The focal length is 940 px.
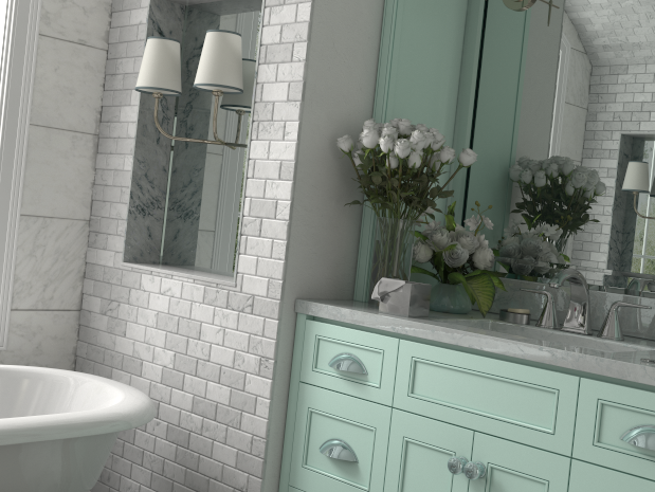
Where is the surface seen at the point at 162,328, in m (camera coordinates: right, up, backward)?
(-0.63, -0.32, -3.57)

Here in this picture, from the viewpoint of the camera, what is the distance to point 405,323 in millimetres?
2858

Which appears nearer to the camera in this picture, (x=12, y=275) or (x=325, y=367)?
(x=325, y=367)

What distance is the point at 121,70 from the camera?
3858 millimetres

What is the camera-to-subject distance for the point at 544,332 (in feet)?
10.1

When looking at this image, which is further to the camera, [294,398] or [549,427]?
[294,398]

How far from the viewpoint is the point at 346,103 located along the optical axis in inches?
129

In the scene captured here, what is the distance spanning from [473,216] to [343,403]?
80 cm

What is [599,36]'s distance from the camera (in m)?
3.27

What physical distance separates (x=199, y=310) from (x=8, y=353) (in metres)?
0.90

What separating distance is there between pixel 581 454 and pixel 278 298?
3.68ft

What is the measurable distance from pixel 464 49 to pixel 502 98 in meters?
0.27

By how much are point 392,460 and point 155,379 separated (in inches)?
44.1

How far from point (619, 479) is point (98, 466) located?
157cm

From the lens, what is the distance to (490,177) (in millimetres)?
3541

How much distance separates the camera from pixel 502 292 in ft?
11.4

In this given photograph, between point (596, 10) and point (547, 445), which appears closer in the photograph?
point (547, 445)

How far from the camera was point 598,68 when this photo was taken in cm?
326

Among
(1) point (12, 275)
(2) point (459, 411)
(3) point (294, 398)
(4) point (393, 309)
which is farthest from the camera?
(1) point (12, 275)

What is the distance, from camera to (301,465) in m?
3.13

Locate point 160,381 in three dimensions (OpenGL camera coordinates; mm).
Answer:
(-637, -516, -3557)

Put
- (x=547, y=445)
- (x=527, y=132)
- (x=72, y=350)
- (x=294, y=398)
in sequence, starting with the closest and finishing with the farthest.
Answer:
(x=547, y=445) < (x=294, y=398) < (x=527, y=132) < (x=72, y=350)

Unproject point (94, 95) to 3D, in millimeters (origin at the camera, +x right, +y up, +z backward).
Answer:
(-986, 636, -3914)
